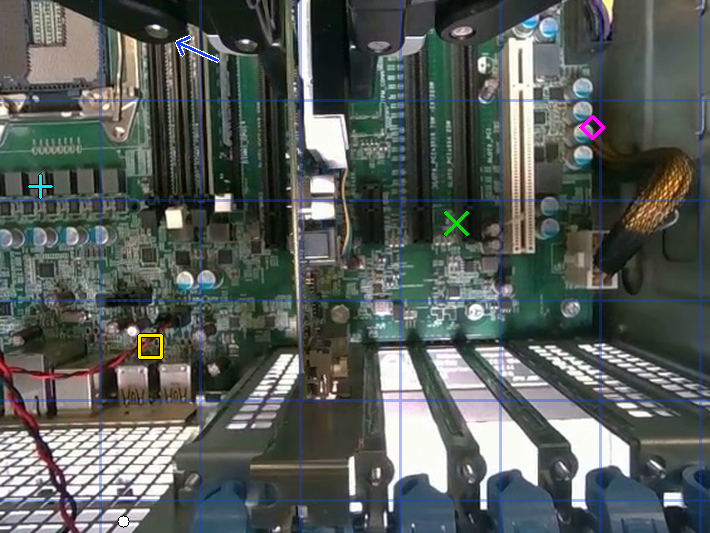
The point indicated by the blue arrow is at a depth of 209 millimeters.
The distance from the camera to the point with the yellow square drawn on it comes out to 218 millimeters.
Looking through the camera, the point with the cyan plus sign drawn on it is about 211 millimeters away.
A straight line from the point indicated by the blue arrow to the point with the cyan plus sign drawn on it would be 85 millimeters long.
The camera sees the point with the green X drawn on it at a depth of 212 millimeters.
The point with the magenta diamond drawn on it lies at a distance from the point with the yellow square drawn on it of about 218 millimeters.
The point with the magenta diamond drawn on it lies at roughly 216 millimeters from the camera.
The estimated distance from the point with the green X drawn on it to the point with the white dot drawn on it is 158 millimeters.
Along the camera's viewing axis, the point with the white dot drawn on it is 120 millimeters out.
